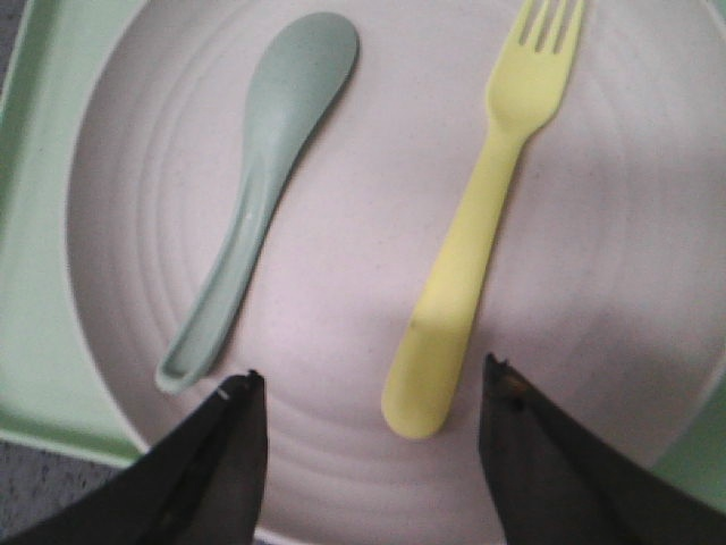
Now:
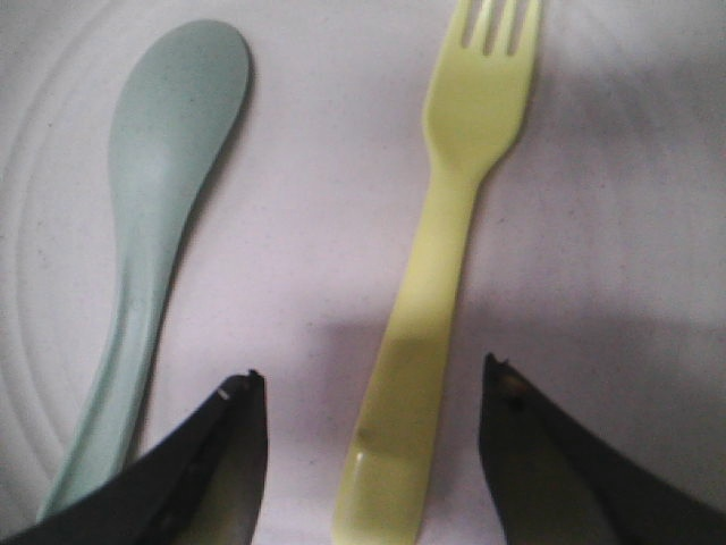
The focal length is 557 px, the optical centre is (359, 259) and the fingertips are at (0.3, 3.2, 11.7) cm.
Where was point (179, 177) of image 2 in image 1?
[297, 121]
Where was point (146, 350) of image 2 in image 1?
[253, 251]
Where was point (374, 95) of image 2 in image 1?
[449, 76]
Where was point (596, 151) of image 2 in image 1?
[614, 132]
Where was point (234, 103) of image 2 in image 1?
[344, 73]
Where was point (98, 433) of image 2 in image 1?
[209, 310]
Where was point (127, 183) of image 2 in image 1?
[257, 121]
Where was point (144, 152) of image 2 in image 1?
[274, 98]
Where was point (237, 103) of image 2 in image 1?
[344, 74]
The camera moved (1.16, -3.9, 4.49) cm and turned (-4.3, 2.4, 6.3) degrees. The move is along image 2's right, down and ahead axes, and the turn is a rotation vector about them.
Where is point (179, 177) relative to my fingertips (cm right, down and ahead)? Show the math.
In image 1: (297, 121)
Lens distortion: small
Corrected for the turn = (297, 121) rotated by (4.3, -2.4, -6.3) degrees = (254, 84)
Disparity in y = 84 - 177 = -93 px
Pixels from centre = 84 - 259 = -175 px
Depth = (focal length * move down - pixels from centre * move ahead) / disparity = (557 * (-3.9) - (-175) * 4.49) / (-93) = (-2172.3 - (-785.75)) / (-93) = -1386.55 / (-93) = 14.9 cm
Right of the camera = (x - centre x) * depth / focal length = (179 - 359) * 14.9 / 557 = -4.8 cm
Down from the camera = (y - centre y) * depth / focal length = (177 - 259) * 14.9 / 557 = -2.2 cm
Offset = (right, down, depth) - fingertips = (-4.8, -2.2, 14.9) - (0.3, 3.2, 11.7) = (-5.1, -5.4, 3.2) cm
Between the fingers? no
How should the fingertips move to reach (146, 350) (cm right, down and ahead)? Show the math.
In image 1: (253, 251)
Lens distortion: small
Corrected for the turn = (253, 251) rotated by (4.3, -2.4, -6.3) degrees = (226, 222)
Disparity in y = 222 - 350 = -128 px
Pixels from centre = 222 - 259 = -37 px
Depth = (focal length * move down - pixels from centre * move ahead) / disparity = (557 * (-3.9) - (-37) * 4.49) / (-128) = (-2172.3 - (-166.13)) / (-128) = -2006.17 / (-128) = 15.7 cm
Right of the camera = (x - centre x) * depth / focal length = (146 - 359) * 15.7 / 557 = -6.0 cm
Down from the camera = (y - centre y) * depth / focal length = (350 - 259) * 15.7 / 557 = 2.6 cm
Offset = (right, down, depth) - fingertips = (-6.0, 2.6, 15.7) - (0.3, 3.2, 11.7) = (-6.3, -0.6, 4.0) cm
Between the fingers? no
